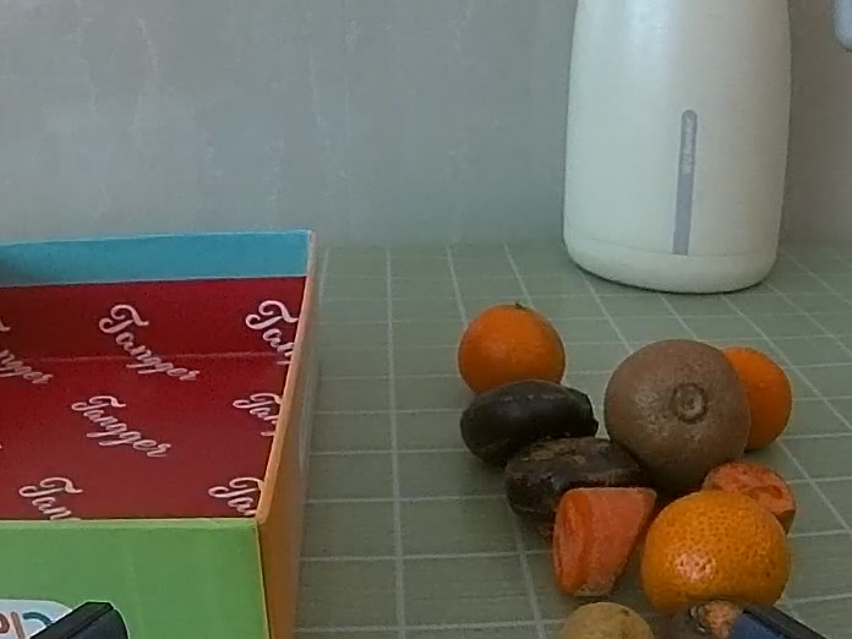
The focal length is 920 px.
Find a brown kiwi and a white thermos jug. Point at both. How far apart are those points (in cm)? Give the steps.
Brown kiwi: at (678, 410), depth ~ 26.9 cm
White thermos jug: at (678, 78), depth ~ 44.7 cm
Difference in the image plane ~ 17.7 cm
Depth difference = 44.7 - 26.9 = 17.8 cm
Distance = sqrt(difference in the image plane**2 + depth difference**2) = sqrt(17.7**2 + 17.8**2) = 25.1 cm
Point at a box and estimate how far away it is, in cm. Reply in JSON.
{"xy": [53, 426], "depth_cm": 34.2}
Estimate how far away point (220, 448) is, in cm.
33.1
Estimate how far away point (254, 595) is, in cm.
18.5
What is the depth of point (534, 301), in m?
0.479
